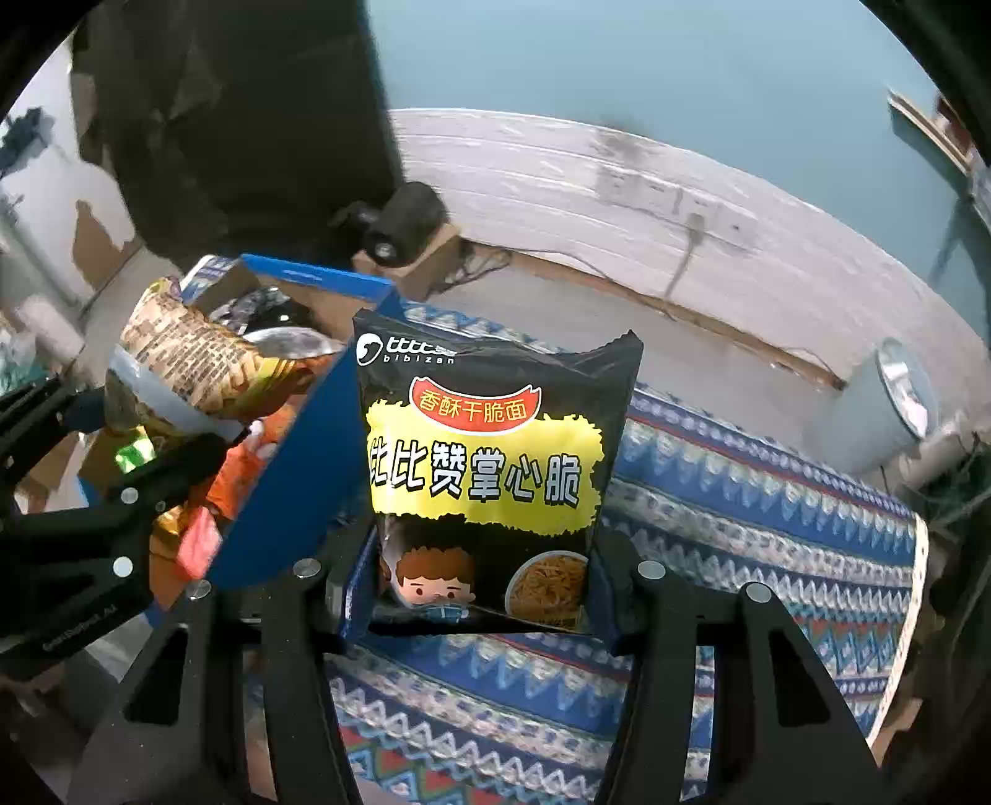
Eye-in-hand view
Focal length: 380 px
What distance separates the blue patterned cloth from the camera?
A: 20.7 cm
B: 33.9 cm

A

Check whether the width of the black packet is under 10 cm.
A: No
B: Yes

B

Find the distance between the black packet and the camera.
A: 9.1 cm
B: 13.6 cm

A

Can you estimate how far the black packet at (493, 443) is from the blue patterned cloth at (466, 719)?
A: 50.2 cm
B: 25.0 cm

B

